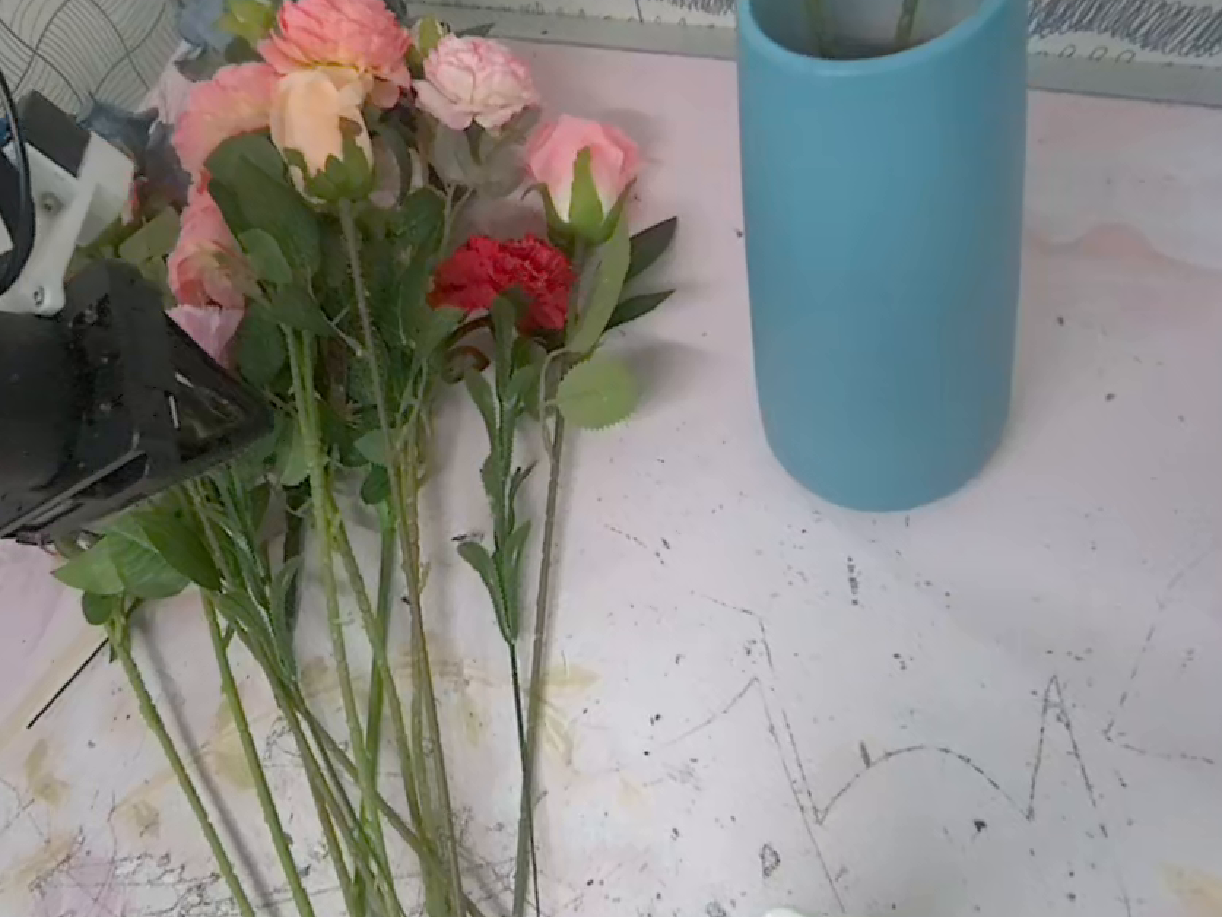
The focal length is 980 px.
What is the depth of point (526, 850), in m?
0.400
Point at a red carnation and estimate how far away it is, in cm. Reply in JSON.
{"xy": [495, 263], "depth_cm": 45.8}
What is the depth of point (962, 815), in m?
0.356
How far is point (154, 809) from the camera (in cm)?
46.9
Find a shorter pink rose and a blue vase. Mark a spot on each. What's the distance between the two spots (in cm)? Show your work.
Shorter pink rose: at (476, 86), depth ≈ 48.6 cm
Blue vase: at (885, 148), depth ≈ 25.5 cm
Gap across the image ≈ 15.1 cm
Depth gap = 48.6 - 25.5 = 23.1 cm
Straight-line distance = √(gap across the image² + depth gap²) = √(15.1² + 23.1²) = 27.6 cm
